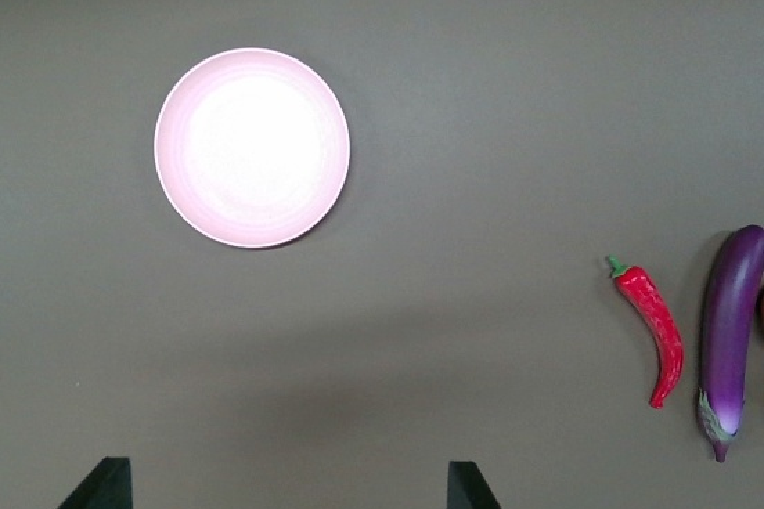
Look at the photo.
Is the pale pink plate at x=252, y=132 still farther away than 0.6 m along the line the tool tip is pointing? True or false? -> false
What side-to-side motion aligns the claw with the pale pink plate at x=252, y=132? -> left 6.5 cm
